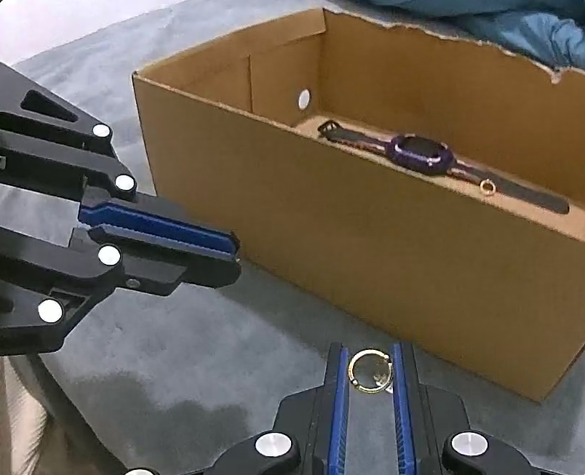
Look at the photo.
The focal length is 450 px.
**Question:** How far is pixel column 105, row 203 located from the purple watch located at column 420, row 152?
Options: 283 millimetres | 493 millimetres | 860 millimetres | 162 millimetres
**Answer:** 283 millimetres

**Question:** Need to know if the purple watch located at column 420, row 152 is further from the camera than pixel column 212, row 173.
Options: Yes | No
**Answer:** Yes

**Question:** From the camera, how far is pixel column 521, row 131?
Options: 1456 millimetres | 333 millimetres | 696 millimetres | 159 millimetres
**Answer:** 333 millimetres

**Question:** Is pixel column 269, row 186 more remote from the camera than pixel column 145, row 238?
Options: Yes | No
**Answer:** Yes

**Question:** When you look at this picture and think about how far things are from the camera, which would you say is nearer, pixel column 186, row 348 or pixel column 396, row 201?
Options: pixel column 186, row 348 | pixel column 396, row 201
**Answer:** pixel column 396, row 201

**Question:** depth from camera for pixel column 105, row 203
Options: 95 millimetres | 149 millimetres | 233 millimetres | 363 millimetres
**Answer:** 149 millimetres

